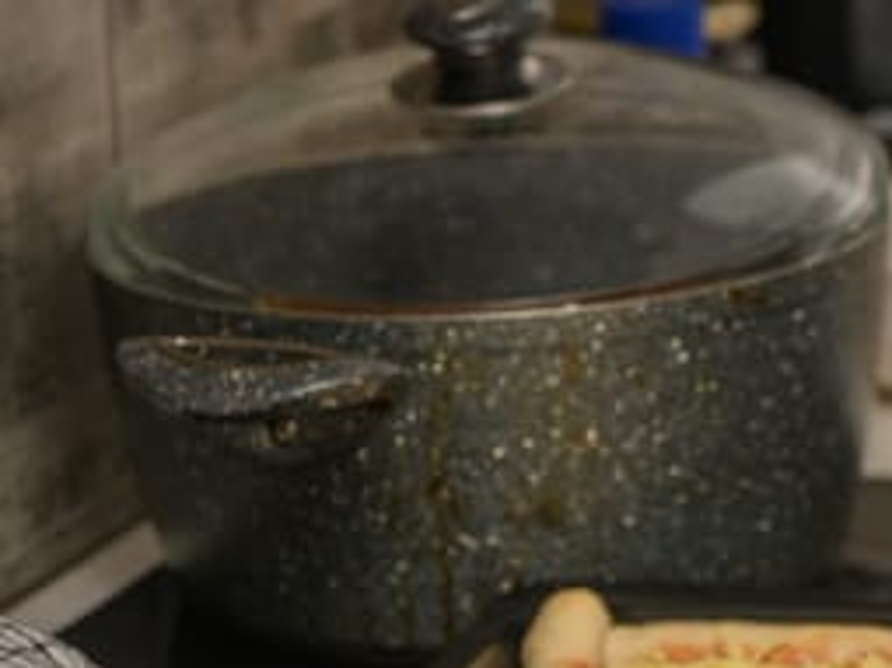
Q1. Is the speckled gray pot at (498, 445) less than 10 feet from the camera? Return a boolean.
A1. true

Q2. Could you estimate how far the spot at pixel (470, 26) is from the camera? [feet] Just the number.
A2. 6.4

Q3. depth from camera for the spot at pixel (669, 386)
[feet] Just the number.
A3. 6.3

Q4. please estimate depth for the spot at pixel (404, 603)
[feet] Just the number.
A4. 6.3

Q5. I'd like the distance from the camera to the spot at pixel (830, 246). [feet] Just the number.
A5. 6.5

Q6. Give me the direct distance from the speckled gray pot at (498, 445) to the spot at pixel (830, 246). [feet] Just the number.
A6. 0.5

